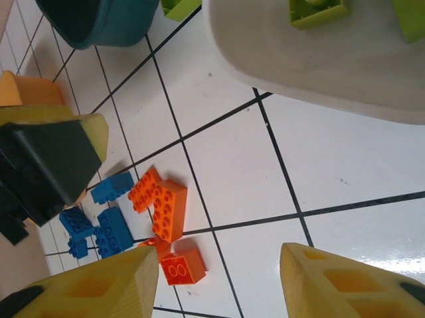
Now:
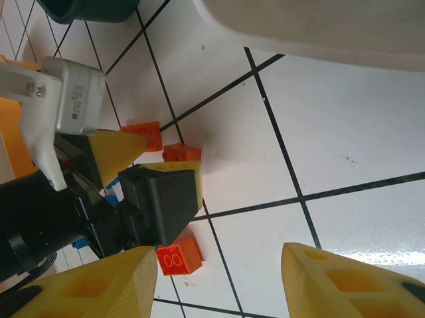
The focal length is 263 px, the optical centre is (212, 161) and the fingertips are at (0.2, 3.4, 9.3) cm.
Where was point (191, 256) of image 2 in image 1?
[195, 267]
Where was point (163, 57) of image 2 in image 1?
[170, 81]
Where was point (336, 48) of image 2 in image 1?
[334, 98]
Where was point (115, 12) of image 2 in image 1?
[128, 38]
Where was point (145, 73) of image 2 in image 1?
[152, 93]
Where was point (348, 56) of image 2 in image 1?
[344, 104]
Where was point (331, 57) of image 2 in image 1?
[330, 104]
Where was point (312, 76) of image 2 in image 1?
[312, 109]
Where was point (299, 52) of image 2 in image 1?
[302, 97]
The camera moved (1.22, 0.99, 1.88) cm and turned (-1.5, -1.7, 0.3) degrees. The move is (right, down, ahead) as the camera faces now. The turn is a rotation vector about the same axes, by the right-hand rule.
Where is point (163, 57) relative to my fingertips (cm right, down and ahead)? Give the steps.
Match in image 1: (170, 81)
Lens distortion: small
Corrected for the turn = (170, 81) rotated by (1.5, 1.7, -0.3) degrees = (177, 74)
Disparity in y = 74 − 57 = 17 px
Pixels from centre = 74 − 161 = -87 px
Depth = (focal length × move down − pixels from centre × move ahead) / disparity = (263 × 0.99 − (-87) × 1.88) / 17 = (260.37 − (-163.56)) / 17 = 423.93 / 17 = 24.9 cm
Right of the camera = (x − centre x) × depth / focal length = (163 − 212) × 24.9 / 263 = -4.6 cm
Down from the camera = (y − centre y) × depth / focal length = (57 − 161) × 24.9 / 263 = -9.8 cm
Offset = (right, down, depth) − fingertips = (-4.6, -9.8, 24.9) − (0.2, 3.4, 9.3) = (-4.8, -13.2, 15.6) cm
If I closed now, would that point be between the fingertips? no
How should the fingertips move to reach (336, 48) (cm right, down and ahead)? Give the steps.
Match in image 1: (334, 98)
Lens distortion: small
Corrected for the turn = (334, 98) rotated by (1.5, 1.7, -0.3) degrees = (344, 89)
Disparity in y = 89 − 48 = 41 px
Pixels from centre = 89 − 161 = -72 px
Depth = (focal length × move down − pixels from centre × move ahead) / disparity = (263 × 0.99 − (-72) × 1.88) / 41 = (260.37 − (-135.36)) / 41 = 395.73 / 41 = 9.7 cm
Right of the camera = (x − centre x) × depth / focal length = (336 − 212) × 9.7 / 263 = 4.6 cm
Down from the camera = (y − centre y) × depth / focal length = (48 − 161) × 9.7 / 263 = -4.2 cm
Offset = (right, down, depth) − fingertips = (4.6, -4.2, 9.7) − (0.2, 3.4, 9.3) = (4.4, -7.6, 0.4) cm
If I closed now, would that point be between the fingertips? no
